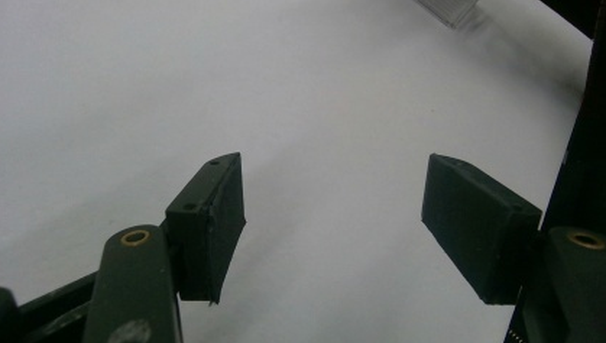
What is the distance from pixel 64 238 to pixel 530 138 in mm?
343

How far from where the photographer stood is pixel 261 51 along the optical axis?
0.220m

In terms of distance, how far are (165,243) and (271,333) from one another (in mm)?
91

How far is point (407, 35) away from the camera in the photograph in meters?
0.291

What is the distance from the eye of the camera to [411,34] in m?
0.295

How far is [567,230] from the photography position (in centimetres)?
6.9

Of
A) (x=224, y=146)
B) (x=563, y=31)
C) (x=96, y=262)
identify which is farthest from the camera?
(x=563, y=31)

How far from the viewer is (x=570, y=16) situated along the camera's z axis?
1.439ft

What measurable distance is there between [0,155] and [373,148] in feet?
0.644

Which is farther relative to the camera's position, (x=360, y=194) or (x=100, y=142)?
(x=360, y=194)

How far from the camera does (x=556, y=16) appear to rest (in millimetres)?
427

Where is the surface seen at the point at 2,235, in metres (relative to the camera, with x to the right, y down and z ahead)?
(-0.121, 0.026, 0.125)

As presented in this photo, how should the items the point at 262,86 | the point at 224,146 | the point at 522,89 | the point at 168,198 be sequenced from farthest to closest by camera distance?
1. the point at 522,89
2. the point at 262,86
3. the point at 224,146
4. the point at 168,198

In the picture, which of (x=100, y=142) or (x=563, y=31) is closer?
(x=100, y=142)

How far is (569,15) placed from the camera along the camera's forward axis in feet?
1.441

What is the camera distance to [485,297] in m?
0.079

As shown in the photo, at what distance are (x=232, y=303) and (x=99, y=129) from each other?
10.9 cm

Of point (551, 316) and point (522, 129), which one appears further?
point (522, 129)

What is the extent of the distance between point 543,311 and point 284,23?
0.236m

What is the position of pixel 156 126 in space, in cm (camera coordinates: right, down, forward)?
(-7.9, -2.4, 16.8)

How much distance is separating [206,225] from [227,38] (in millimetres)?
179

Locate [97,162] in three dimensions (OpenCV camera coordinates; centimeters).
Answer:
(-9.9, -0.4, 15.0)

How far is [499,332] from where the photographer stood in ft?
0.583
